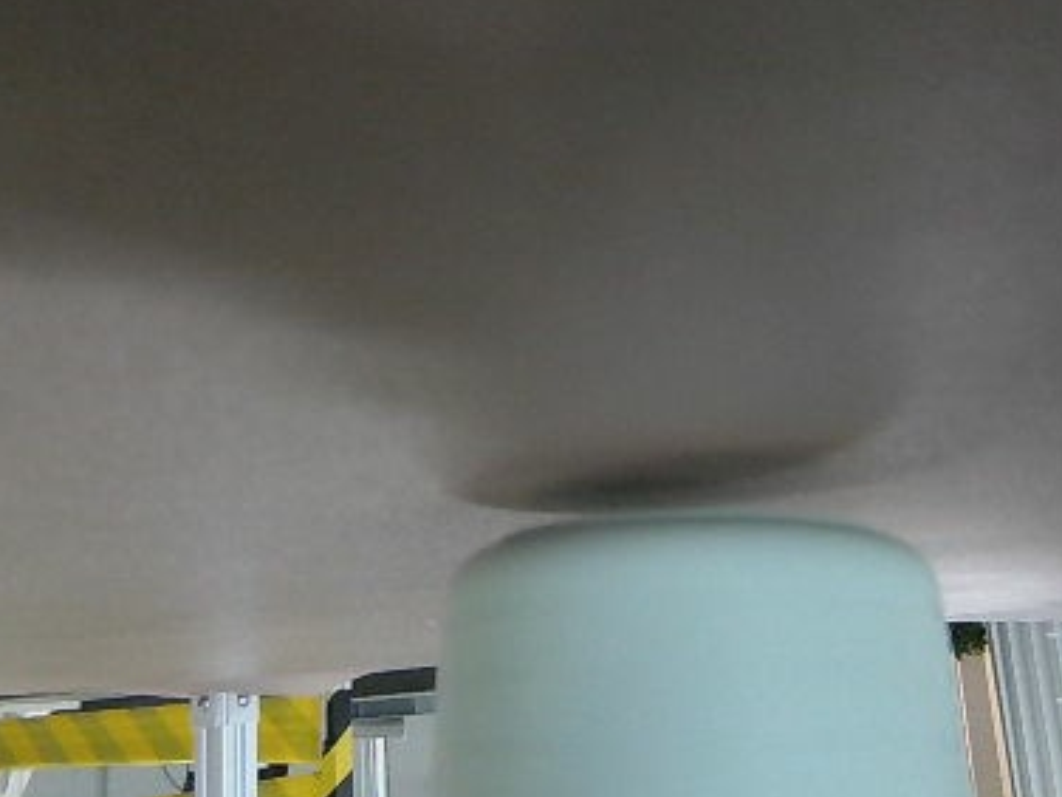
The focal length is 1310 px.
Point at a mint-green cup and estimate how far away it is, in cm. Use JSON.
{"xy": [693, 770], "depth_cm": 10.8}
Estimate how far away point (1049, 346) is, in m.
0.10
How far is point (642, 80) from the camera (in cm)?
5.0
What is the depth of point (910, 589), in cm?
12.8
